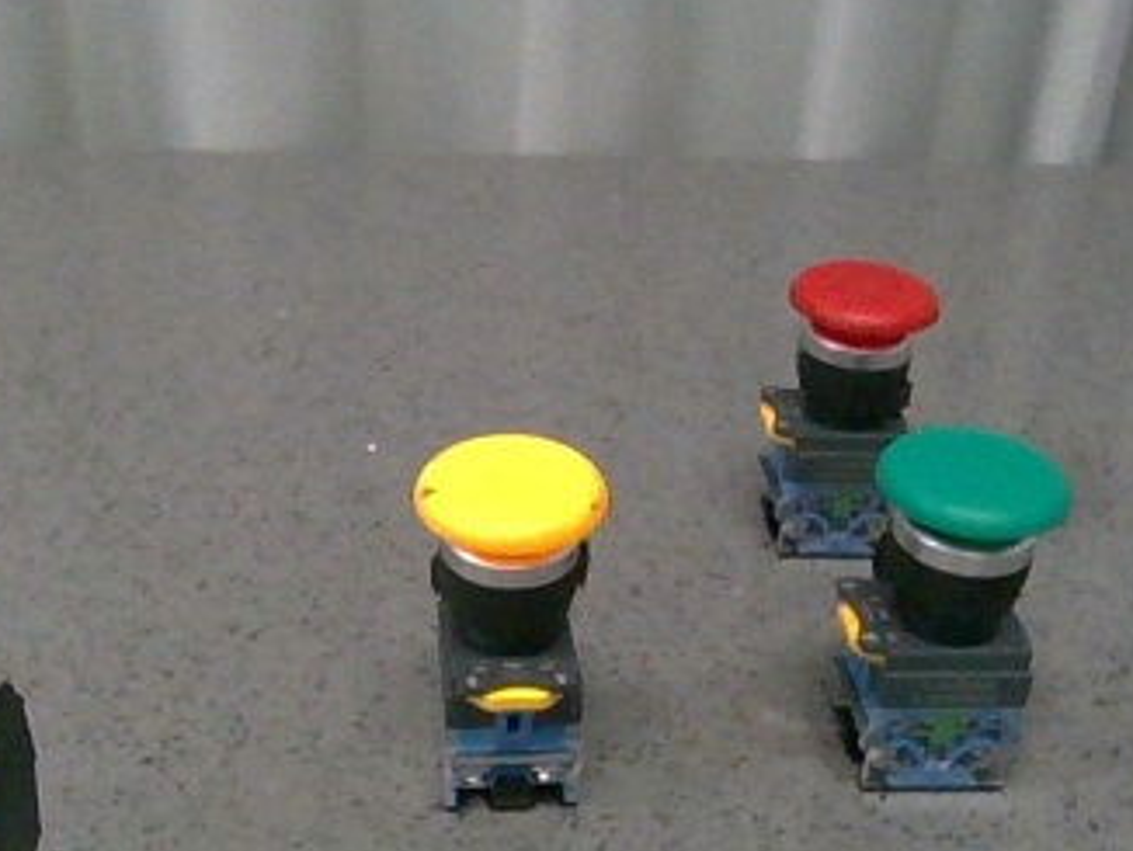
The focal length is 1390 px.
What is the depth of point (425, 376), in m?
0.476
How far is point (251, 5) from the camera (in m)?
0.654
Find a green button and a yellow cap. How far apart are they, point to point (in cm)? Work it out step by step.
Green button: at (981, 491), depth ~ 27.7 cm
Yellow cap: at (495, 494), depth ~ 27.8 cm
Gap in the image plane ~ 9.7 cm
Depth gap = 27.8 - 27.7 = 0.1 cm
Distance = sqrt(gap in the image plane**2 + depth gap**2) = sqrt(9.7**2 + 0.1**2) = 9.7 cm
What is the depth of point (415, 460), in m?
0.428
